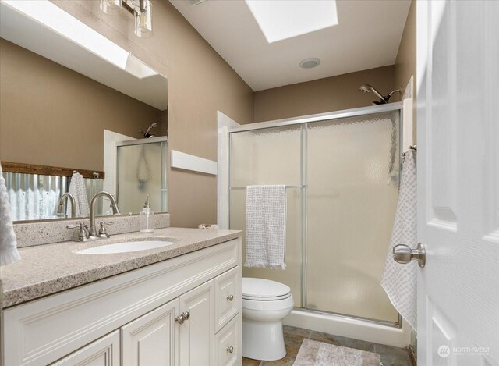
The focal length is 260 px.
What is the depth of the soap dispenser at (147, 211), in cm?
149.7
